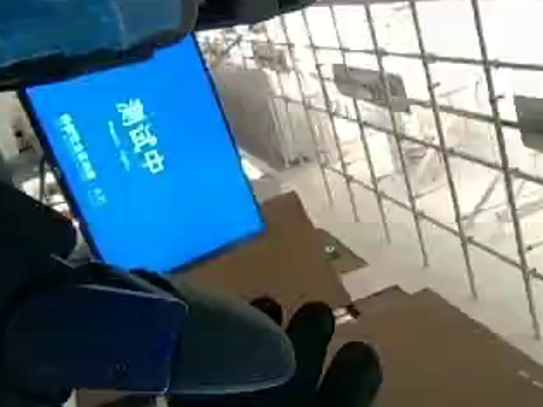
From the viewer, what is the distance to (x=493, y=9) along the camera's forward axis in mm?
3890

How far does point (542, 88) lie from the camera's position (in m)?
3.763

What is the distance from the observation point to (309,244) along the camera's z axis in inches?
157.02

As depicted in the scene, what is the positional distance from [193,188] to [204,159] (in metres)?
0.058

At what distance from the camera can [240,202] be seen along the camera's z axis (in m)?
1.284

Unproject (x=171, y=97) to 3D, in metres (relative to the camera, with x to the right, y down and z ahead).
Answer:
(-0.182, -0.193, 1.211)

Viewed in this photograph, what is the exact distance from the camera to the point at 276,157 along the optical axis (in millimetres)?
6408

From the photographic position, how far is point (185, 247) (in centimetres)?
127.2

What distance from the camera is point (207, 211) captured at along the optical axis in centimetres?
127.2

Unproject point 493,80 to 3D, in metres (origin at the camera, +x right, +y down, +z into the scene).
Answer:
(1.275, -0.716, 4.033)

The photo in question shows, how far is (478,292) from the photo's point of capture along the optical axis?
4.441 meters

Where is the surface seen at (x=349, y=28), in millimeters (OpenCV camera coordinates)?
(590, -1351, 5251)

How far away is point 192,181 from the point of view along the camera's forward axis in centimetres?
125.6
